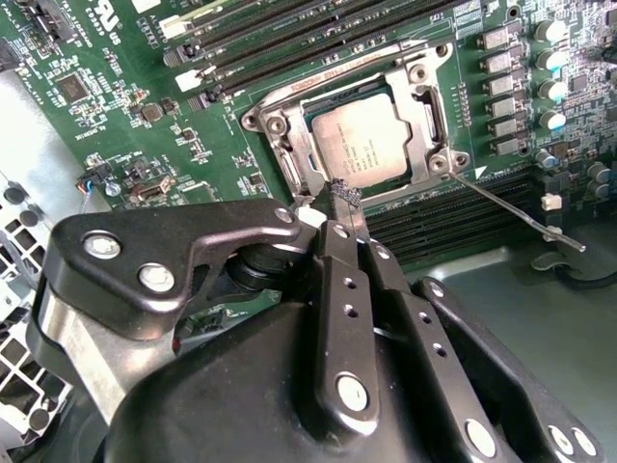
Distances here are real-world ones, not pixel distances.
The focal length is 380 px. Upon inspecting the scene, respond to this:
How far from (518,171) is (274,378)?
0.18 m

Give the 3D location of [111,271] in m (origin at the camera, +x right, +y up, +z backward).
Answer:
(-0.036, -0.008, -0.069)

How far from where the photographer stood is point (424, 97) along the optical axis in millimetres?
179

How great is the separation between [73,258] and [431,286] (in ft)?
0.31

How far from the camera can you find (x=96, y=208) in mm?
232

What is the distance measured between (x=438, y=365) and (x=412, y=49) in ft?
0.46

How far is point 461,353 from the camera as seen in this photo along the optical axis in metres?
0.10

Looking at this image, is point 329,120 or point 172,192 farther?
point 172,192

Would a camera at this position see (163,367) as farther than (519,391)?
No

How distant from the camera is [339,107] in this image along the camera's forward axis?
0.18 m

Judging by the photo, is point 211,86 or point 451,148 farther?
point 451,148

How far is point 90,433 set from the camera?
213mm

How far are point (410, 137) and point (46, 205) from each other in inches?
8.57

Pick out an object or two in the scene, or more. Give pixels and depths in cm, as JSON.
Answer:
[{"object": "cpu cover", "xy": [423, 91], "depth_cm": 17.7}]

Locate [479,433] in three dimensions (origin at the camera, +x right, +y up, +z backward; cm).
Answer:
(3.1, -3.6, -6.7)

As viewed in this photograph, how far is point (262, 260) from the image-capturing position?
110mm

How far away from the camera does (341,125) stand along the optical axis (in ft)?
0.59

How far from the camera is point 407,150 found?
0.19 m
